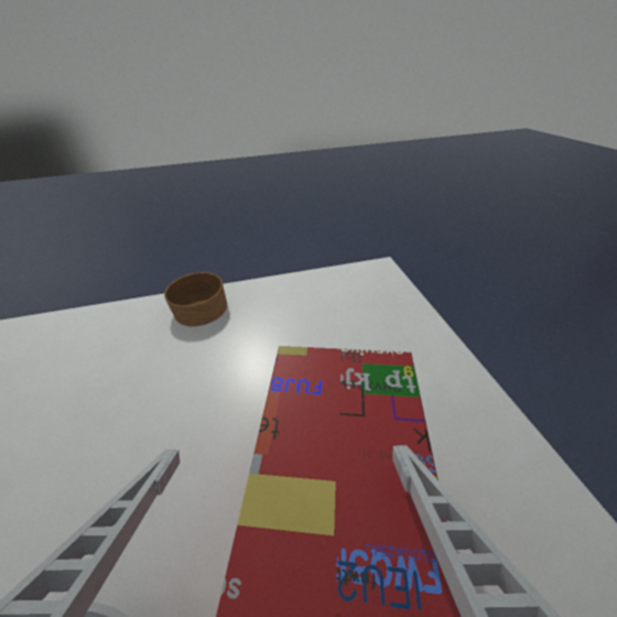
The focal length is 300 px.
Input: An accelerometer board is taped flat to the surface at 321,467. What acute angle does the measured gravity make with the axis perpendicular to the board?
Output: around 0 degrees
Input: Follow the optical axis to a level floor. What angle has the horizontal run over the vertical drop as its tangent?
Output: around 49 degrees
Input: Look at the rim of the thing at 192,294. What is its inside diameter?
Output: around 6.7 cm
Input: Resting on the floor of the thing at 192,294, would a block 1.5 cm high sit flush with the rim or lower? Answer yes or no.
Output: yes
